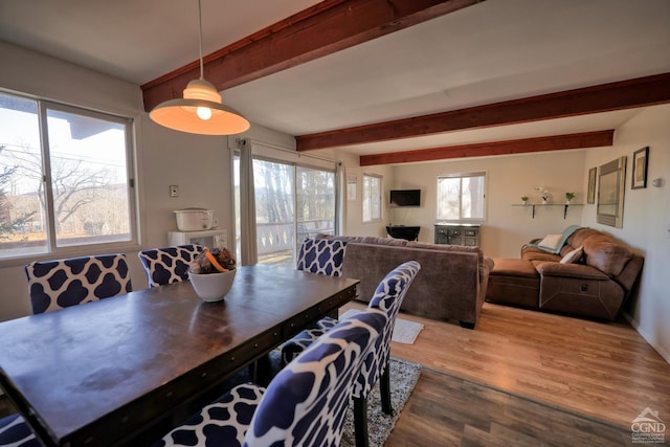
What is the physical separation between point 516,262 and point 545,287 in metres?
0.66

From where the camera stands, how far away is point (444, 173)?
22.4ft

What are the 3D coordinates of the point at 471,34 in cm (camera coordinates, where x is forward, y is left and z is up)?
(187, -89, 124)

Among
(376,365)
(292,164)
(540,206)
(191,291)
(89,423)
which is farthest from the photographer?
(540,206)

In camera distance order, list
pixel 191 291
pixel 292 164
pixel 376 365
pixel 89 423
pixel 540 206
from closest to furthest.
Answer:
pixel 89 423, pixel 376 365, pixel 191 291, pixel 292 164, pixel 540 206

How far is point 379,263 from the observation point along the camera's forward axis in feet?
10.9

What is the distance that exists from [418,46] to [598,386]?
8.83 feet

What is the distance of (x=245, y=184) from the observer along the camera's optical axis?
379 cm

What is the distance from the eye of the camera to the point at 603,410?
177cm

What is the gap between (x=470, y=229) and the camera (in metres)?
6.29

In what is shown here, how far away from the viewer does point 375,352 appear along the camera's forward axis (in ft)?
4.58

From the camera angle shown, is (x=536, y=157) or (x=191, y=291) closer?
(x=191, y=291)

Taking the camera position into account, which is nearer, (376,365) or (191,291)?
(376,365)

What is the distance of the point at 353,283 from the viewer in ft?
6.40

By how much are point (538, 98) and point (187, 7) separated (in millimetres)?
3282

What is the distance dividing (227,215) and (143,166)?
3.55 ft

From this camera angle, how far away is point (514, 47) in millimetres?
2027

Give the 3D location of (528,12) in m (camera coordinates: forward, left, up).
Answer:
(1.65, -1.11, 1.22)

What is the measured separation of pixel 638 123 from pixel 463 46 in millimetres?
2875

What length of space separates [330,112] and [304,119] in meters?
0.46

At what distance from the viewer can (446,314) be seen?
300 cm

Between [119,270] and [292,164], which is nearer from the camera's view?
[119,270]

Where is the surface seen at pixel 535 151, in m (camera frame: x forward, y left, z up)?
(4.91, -3.43, 1.24)
